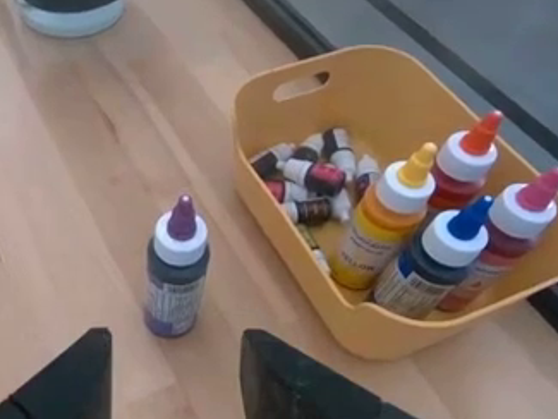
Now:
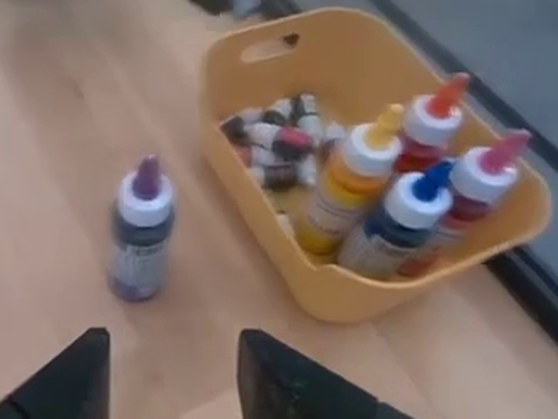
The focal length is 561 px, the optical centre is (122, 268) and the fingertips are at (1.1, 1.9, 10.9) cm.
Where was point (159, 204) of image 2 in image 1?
[194, 244]
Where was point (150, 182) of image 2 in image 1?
[185, 224]
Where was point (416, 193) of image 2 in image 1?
[452, 230]
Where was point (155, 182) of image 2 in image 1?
[190, 224]
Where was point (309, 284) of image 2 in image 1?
[346, 321]
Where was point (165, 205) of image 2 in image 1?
[200, 244]
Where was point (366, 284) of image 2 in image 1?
[403, 322]
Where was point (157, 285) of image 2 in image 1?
[191, 322]
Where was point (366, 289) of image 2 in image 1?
[403, 327]
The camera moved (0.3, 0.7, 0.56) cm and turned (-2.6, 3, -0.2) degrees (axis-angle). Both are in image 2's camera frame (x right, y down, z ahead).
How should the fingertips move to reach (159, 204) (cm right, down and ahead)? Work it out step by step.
Same point in image 1: (194, 244)
Lens distortion: small
Without the rotation = (194, 244) rotated by (2.6, -3, 0.2) degrees = (165, 219)
Parallax in y = 219 - 204 = 15 px
Pixels from centre = 219 - 268 = -49 px
Depth = (focal length × move down - pixels from centre × move ahead) / parallax = (561 × 0.7 - (-49) × 0.56) / 15 = (392.7 - (-27.44)) / 15 = 420.14 / 15 = 28.0 cm
Right of the camera = (x - centre x) × depth / focal length = (159 - 122) × 28.0 / 561 = 1.8 cm
Down from the camera = (y - centre y) × depth / focal length = (204 - 268) × 28.0 / 561 = -3.2 cm
Offset = (right, down, depth) - fingertips = (1.8, -3.2, 28.0) - (1.1, 1.9, 10.9) = (0.7, -5.1, 17.1) cm
Between the fingers? no
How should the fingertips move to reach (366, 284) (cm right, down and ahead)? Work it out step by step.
Same point in image 1: (403, 322)
Lens distortion: small, but the shift is too small to rely on once the turn is undone
Depth ≈ 28.8 cm
Right of the camera = (x - centre x) × depth / focal length = (366 - 122) × 28.8 / 561 = 12.5 cm
Down from the camera = (y - centre y) × depth / focal length = (284 - 268) × 28.8 / 561 = 0.8 cm
Offset = (right, down, depth) - fingertips = (12.5, 0.8, 28.8) - (1.1, 1.9, 10.9) = (11.4, -1.1, 17.9) cm
Between the fingers? no
